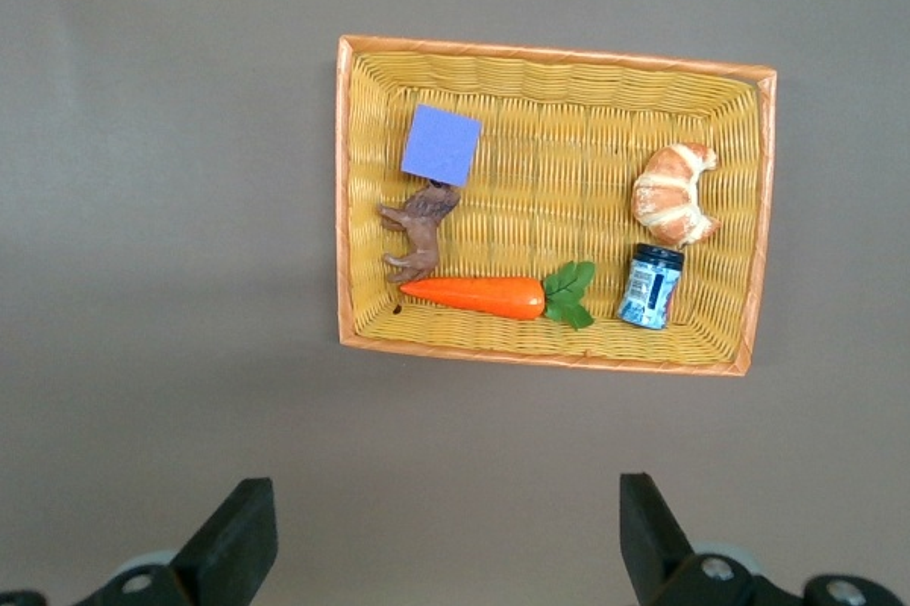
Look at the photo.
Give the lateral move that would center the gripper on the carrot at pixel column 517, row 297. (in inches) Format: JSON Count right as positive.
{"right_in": 1.7}
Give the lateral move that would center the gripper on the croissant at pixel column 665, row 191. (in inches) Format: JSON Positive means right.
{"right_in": 7.1}
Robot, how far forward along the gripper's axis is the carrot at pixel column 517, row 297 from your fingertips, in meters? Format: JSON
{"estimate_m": 0.416}
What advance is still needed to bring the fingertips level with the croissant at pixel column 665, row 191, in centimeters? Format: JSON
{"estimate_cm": 39.6}
